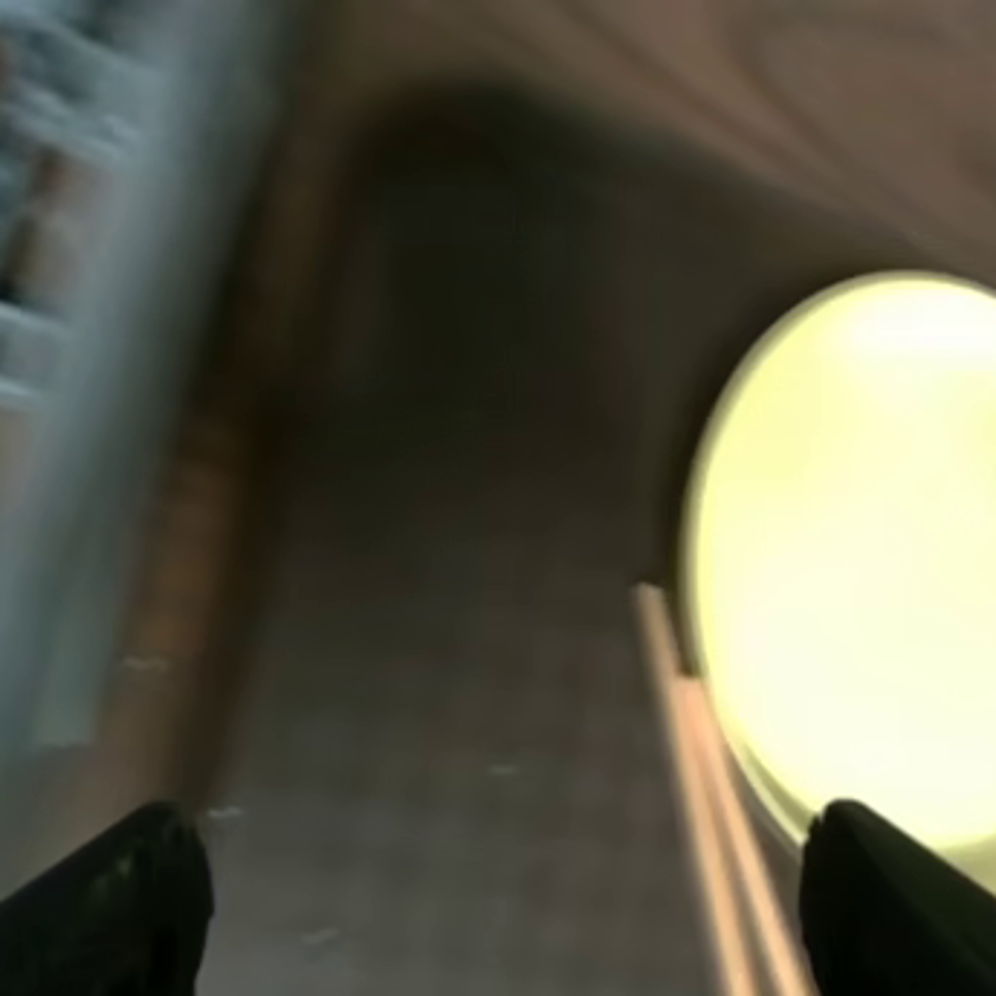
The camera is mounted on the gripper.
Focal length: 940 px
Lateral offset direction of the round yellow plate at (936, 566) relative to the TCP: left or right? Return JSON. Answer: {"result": "right"}
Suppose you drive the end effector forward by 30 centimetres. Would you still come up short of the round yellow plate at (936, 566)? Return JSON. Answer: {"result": false}
